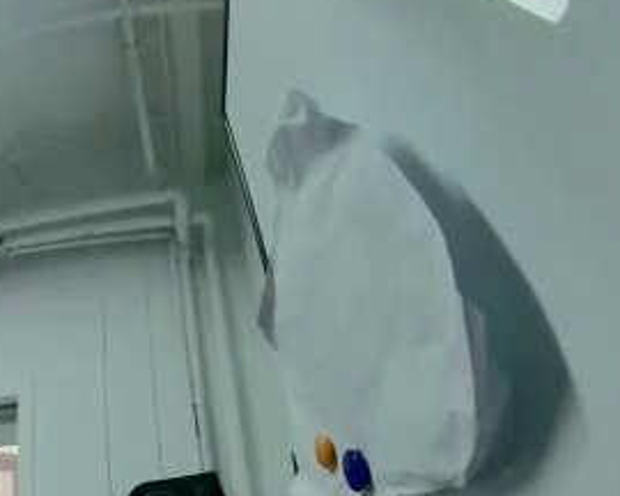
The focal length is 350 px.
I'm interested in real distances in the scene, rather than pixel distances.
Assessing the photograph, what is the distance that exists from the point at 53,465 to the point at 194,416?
0.89 m

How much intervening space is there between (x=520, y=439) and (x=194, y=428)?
6.340ft

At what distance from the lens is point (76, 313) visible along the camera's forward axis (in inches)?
74.83

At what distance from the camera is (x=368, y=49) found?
187mm

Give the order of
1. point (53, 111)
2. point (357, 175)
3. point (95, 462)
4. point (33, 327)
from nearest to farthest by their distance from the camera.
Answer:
1. point (357, 175)
2. point (95, 462)
3. point (33, 327)
4. point (53, 111)

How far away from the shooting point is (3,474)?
1280 millimetres

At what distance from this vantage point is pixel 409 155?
0.17 meters

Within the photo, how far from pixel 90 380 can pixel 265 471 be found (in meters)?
1.18

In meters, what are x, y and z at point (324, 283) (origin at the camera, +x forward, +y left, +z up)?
(0.225, -0.010, -0.022)

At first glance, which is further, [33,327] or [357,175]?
[33,327]

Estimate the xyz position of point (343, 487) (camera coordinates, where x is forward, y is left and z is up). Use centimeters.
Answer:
(23.2, -3.5, -18.1)

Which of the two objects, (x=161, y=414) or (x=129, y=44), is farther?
(x=129, y=44)

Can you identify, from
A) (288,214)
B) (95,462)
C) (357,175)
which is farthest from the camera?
(95,462)

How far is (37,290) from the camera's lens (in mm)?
1922

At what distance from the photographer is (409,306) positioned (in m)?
0.14

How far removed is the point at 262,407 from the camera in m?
1.80

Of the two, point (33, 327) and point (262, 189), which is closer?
point (262, 189)

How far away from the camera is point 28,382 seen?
154.5 cm

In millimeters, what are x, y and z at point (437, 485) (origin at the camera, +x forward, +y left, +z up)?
(126, -60, -94)

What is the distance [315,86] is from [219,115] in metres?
2.53

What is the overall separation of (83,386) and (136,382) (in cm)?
34.0

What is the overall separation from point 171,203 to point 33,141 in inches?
49.73

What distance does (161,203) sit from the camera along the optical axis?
211.7 cm
